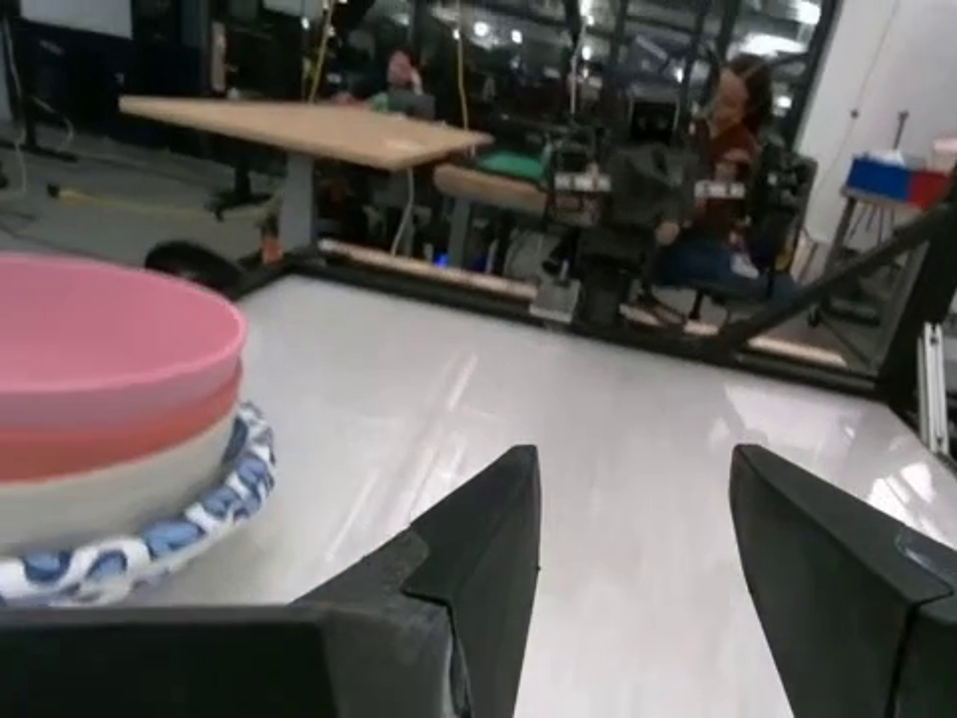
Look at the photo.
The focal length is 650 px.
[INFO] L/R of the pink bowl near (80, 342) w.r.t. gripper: left
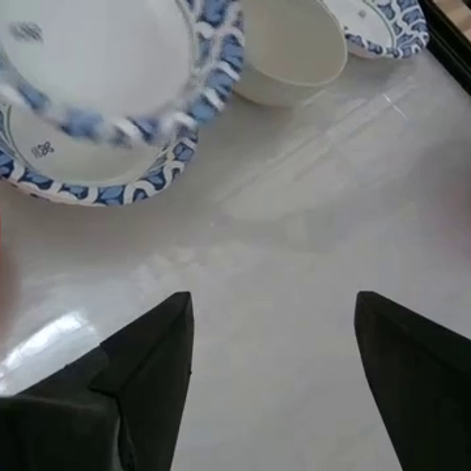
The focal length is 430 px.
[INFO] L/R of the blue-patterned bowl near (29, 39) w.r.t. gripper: left
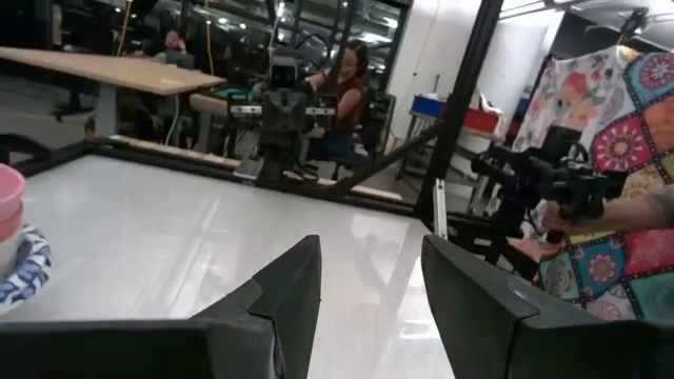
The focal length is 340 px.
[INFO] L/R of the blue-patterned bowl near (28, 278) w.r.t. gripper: left
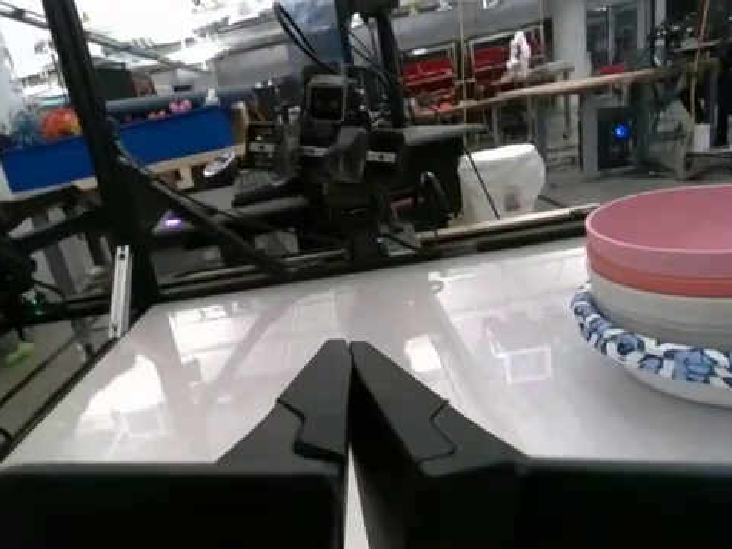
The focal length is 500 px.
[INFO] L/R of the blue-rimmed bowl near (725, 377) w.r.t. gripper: right
